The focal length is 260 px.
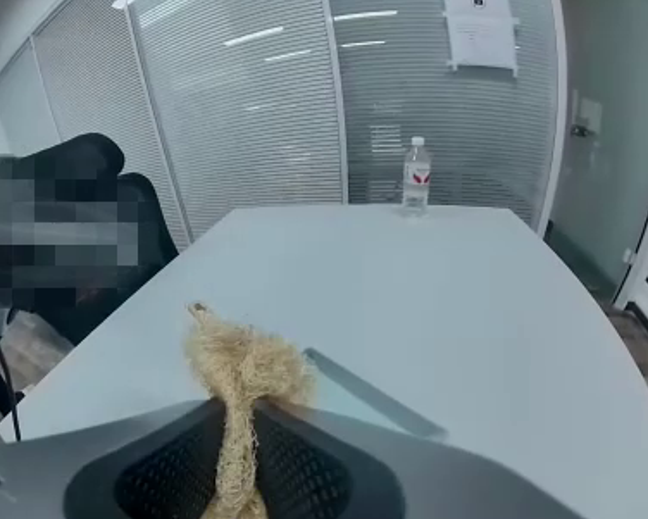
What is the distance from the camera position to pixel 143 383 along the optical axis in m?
0.285

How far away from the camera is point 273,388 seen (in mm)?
102

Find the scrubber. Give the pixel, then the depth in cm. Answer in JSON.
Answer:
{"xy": [238, 411], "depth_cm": 9.3}

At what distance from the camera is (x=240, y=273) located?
54.1 centimetres

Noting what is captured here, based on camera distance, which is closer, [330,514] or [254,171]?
[330,514]

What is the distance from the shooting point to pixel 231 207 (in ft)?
4.831

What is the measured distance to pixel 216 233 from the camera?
74.7cm

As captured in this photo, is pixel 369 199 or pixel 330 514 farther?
pixel 369 199

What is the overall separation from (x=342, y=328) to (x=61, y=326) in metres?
0.593

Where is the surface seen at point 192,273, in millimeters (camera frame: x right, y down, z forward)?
(-300, 30, 546)

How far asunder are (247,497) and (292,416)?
0.041 meters

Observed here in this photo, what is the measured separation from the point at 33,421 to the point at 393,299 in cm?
61.4

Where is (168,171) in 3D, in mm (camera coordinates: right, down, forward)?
(-935, -573, 1389)

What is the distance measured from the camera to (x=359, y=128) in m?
1.200

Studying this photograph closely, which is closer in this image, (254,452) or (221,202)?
(254,452)

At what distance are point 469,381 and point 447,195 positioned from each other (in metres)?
1.183

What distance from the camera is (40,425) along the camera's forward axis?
0.182m

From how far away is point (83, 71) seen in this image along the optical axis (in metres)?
1.035
